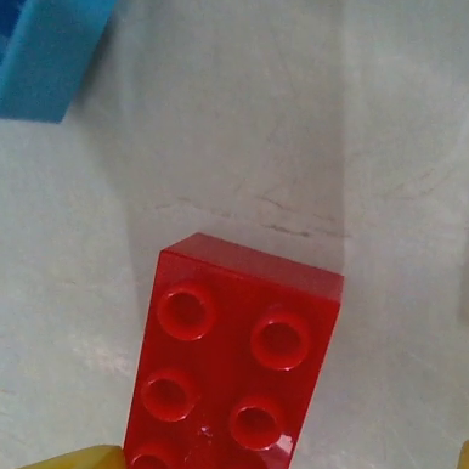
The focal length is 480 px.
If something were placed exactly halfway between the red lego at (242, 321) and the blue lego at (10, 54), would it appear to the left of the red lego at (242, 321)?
Yes.
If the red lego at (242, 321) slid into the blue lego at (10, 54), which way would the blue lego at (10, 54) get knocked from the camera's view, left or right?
Left.
